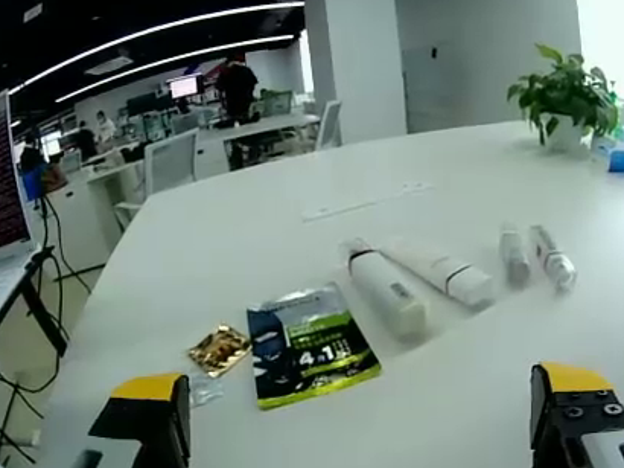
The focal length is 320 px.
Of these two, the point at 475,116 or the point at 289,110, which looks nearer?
the point at 475,116

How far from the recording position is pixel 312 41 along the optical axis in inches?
117.27

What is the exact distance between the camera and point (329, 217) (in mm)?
613

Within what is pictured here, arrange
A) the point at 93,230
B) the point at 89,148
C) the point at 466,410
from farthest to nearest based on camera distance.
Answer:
the point at 89,148, the point at 93,230, the point at 466,410

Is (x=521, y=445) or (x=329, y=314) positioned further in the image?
(x=329, y=314)

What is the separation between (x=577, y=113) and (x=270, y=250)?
935mm

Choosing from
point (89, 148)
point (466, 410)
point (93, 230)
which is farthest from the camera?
point (89, 148)

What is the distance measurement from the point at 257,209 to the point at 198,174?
67.12 inches

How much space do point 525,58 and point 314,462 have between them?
309.2cm

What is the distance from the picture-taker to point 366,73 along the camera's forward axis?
2.798 meters

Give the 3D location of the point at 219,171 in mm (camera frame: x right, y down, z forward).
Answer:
(-711, -465, 2362)

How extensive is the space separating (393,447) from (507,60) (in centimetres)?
317.2

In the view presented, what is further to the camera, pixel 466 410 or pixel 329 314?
pixel 329 314

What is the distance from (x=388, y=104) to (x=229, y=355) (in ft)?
10.256

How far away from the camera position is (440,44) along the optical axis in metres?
2.987

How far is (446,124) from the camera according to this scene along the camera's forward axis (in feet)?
10.959

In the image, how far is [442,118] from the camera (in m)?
3.377

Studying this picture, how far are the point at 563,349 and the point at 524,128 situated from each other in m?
1.313

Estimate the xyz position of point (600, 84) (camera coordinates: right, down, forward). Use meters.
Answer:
(0.920, -0.494, 0.646)

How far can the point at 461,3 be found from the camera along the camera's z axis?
245.0 cm

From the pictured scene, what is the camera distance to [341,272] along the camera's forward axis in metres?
0.435

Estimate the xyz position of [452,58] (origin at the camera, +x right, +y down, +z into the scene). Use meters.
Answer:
(1.475, -1.923, 2.894)

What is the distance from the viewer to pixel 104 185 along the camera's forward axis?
6.973 ft
